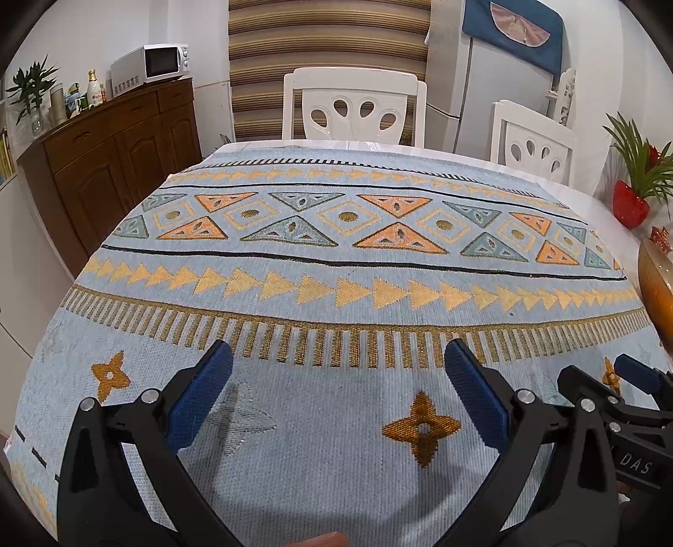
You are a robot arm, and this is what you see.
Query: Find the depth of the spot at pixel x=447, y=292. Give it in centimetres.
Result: 18.6
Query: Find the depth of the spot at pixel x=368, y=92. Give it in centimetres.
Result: 54.2
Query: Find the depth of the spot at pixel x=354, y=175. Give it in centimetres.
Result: 31.5
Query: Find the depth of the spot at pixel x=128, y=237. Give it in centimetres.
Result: 21.8
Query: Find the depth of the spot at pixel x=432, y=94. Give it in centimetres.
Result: 107.5
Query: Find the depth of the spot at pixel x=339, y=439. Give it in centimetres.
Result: 11.1
